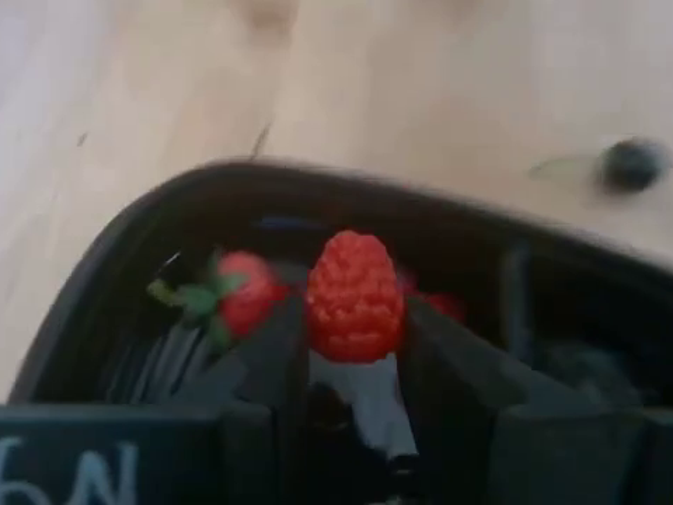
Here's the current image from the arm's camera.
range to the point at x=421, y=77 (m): 0.26
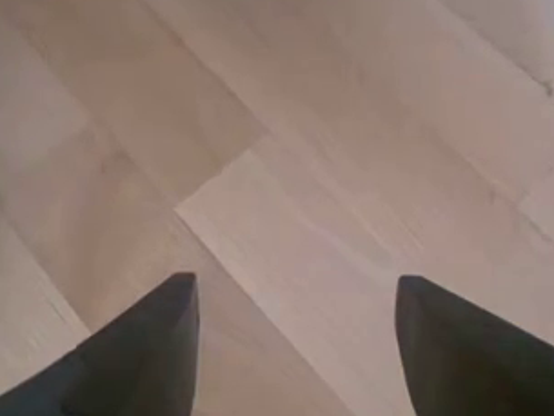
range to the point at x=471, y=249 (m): 0.21
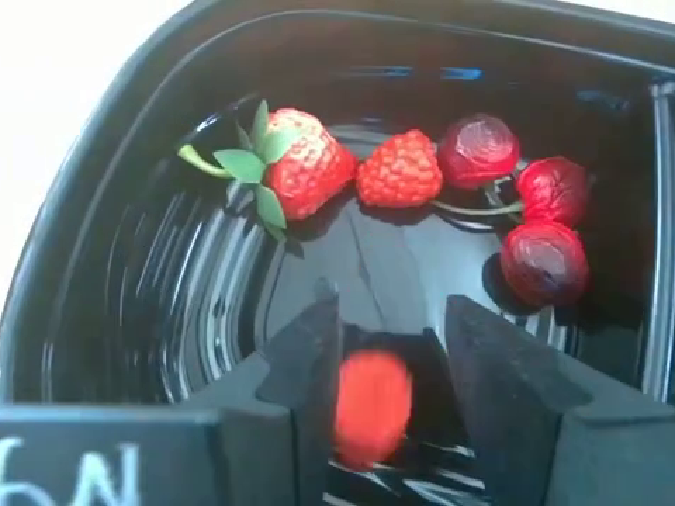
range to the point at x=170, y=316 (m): 0.14
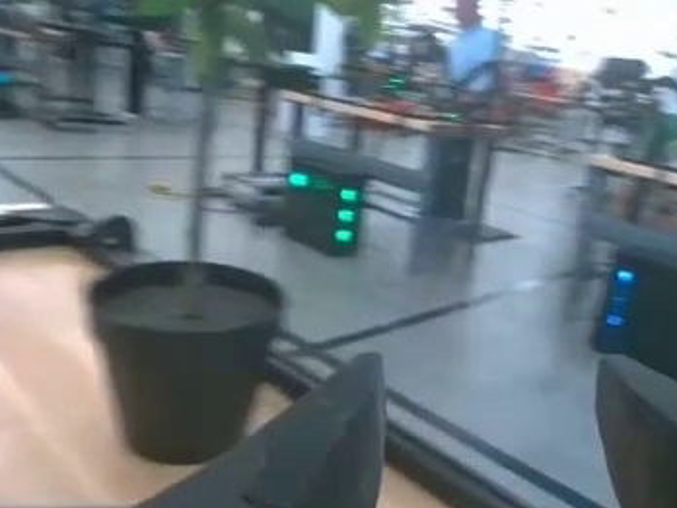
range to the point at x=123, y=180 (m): 3.70
